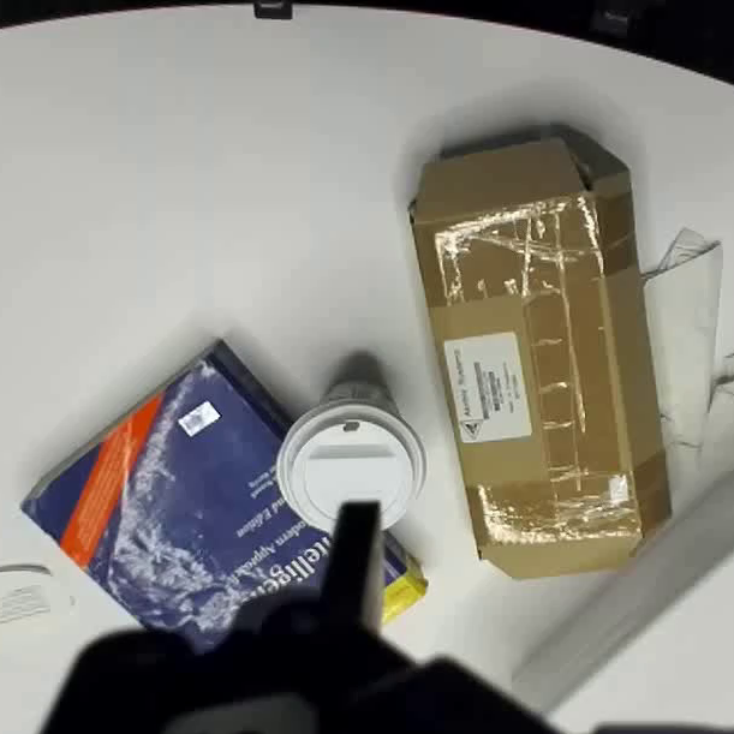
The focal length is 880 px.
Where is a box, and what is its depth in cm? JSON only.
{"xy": [521, 208], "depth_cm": 55.9}
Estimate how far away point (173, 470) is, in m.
0.624
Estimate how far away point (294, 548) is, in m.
0.648
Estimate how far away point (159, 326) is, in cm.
63.9
